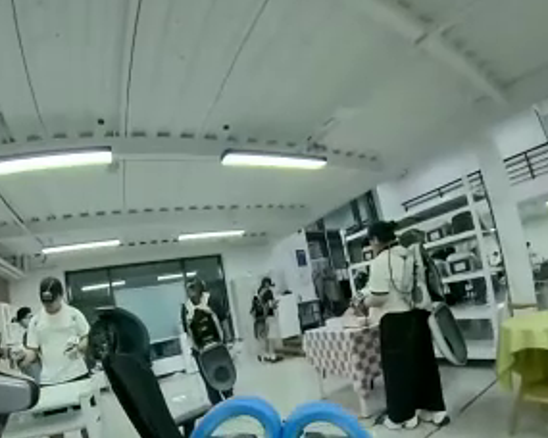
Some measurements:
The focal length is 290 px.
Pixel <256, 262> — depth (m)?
Approximately 5.222 m.
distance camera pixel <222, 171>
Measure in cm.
Approximately 373.2 cm.
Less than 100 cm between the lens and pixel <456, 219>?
No.
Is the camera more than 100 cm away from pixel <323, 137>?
Yes.
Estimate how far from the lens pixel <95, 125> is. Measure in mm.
Approximately 2409 mm.
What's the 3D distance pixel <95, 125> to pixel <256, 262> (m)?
Approximately 3.504 m.
